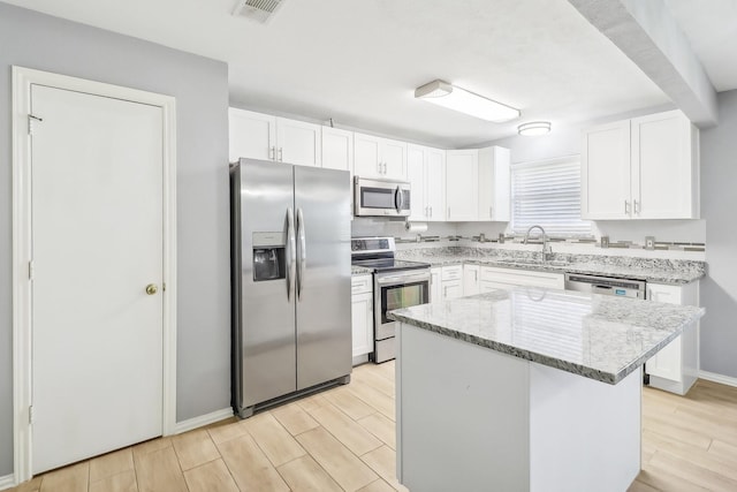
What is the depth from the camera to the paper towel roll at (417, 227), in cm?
450.4
